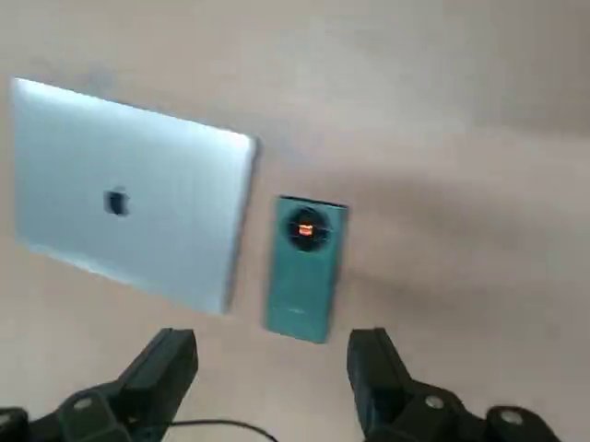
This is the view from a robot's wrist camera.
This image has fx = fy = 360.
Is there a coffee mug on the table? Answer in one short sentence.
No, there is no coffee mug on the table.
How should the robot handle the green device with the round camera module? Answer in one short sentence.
Grip it gently by its long sides and avoid pressing on the camera lens.
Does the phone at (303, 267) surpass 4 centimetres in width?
Yes.
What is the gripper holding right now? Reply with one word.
Nothing
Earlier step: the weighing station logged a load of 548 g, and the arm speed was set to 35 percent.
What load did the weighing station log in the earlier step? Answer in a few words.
548 g
